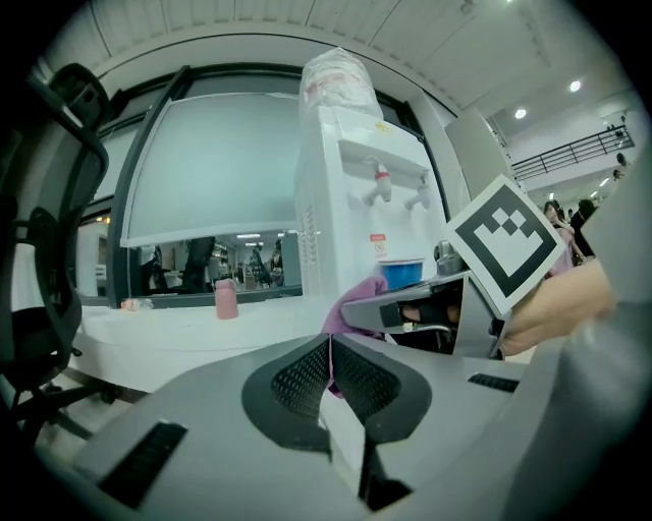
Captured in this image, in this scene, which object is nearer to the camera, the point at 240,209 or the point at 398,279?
the point at 398,279

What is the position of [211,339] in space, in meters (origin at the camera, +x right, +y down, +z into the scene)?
(-0.377, 0.260, 0.395)

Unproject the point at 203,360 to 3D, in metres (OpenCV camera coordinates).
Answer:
(-0.416, 0.340, 0.374)

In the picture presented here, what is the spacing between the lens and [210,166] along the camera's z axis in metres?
0.71

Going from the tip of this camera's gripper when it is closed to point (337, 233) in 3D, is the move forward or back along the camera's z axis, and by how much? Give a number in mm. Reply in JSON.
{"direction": "forward", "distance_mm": 93}

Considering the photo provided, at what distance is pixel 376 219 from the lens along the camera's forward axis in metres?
0.27

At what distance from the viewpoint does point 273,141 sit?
84.9 centimetres

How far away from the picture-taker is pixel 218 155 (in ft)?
2.39

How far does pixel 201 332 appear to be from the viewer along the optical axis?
0.39 meters

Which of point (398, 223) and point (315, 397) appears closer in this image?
point (315, 397)

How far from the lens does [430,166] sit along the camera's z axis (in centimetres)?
30.2

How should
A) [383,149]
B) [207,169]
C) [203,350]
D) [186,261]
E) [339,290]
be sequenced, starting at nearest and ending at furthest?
[339,290]
[383,149]
[203,350]
[207,169]
[186,261]

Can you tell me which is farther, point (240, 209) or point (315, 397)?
point (240, 209)

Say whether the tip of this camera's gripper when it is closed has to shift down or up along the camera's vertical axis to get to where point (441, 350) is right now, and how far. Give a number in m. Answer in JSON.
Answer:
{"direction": "down", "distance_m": 0.038}

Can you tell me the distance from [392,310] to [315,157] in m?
0.27

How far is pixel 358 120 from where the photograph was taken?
23.1cm

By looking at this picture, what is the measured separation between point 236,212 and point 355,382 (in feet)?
3.04

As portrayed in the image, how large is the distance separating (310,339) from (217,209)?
0.93 m

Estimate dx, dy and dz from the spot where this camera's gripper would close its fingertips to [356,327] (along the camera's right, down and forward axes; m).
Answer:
(0.021, 0.015, 0.037)

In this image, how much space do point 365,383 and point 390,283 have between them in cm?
16.8

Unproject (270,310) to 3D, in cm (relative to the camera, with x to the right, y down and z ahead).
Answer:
(-21.5, 19.4, 54.2)

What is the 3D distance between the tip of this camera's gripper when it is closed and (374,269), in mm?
164

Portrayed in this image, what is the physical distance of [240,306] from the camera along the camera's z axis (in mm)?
620

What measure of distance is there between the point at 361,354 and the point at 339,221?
16.7cm

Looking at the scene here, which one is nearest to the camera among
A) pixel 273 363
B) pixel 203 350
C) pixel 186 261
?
pixel 273 363

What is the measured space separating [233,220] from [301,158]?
2.014 feet

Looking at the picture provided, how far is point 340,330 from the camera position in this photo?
0.16 metres
